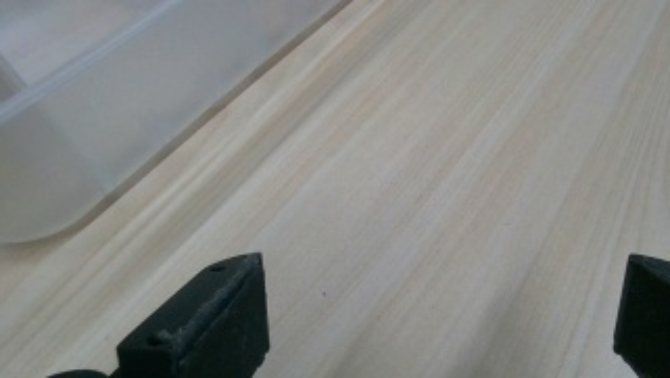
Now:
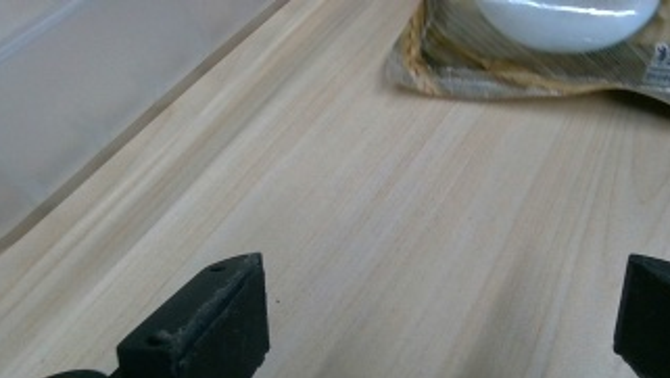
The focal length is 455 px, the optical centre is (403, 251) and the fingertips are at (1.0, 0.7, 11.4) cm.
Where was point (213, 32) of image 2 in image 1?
[269, 39]
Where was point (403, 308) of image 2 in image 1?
[443, 305]
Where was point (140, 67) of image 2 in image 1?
[204, 71]
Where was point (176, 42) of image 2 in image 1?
[237, 49]
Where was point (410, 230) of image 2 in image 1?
[449, 233]
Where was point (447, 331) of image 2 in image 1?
[483, 329]
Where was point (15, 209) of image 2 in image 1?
[87, 197]
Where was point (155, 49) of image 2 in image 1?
[219, 54]
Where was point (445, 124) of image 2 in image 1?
[484, 134]
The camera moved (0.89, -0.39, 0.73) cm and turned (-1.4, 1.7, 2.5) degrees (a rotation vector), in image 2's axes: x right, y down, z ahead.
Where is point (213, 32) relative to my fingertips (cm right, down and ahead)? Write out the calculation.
In image 1: (269, 39)
Lens distortion: small
Corrected for the turn = (269, 39) rotated by (1.4, -1.7, -2.5) degrees = (243, 30)
Parallax in x = 243 - 213 = 30 px
Pixels from centre = 243 - 403 = -160 px
Depth = (focal length · move right - pixels from centre · move ahead) / parallax = (455 · 0.89 - (-160) · 0.73) / 30 = (404.95 - (-116.8)) / 30 = 521.75 / 30 = 17.4 cm
Right of the camera = (x - centre x) · depth / focal length = (213 - 403) · 17.4 / 455 = -7.3 cm
Down from the camera = (y - centre y) · depth / focal length = (32 - 251) · 17.4 / 455 = -8.4 cm
From the fingertips = (right, down, depth) - fingertips = (-7.3, -8.4, 17.4) - (1.0, 0.7, 11.4) = (-8.3, -9.1, 6.0) cm
Is that point where the fingertips would close? no
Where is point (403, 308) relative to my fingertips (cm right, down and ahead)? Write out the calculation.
In image 1: (443, 305)
Lens distortion: small
Corrected for the turn = (443, 305) rotated by (1.4, -1.7, -2.5) degrees = (431, 292)
Parallax in x = 431 - 403 = 28 px
Pixels from centre = 431 - 403 = 28 px
Depth = (focal length · move right - pixels from centre · move ahead) / parallax = (455 · 0.89 - 28 · 0.73) / 28 = (404.95 - 20.44) / 28 = 384.51 / 28 = 13.7 cm
Right of the camera = (x - centre x) · depth / focal length = (403 - 403) · 13.7 / 455 = 0.0 cm
Down from the camera = (y - centre y) · depth / focal length = (308 - 251) · 13.7 / 455 = 1.7 cm
From the fingertips = (right, down, depth) - fingertips = (0.0, 1.7, 13.7) - (1.0, 0.7, 11.4) = (-1.0, 1.0, 2.3) cm
Is that point where the fingertips would close? no
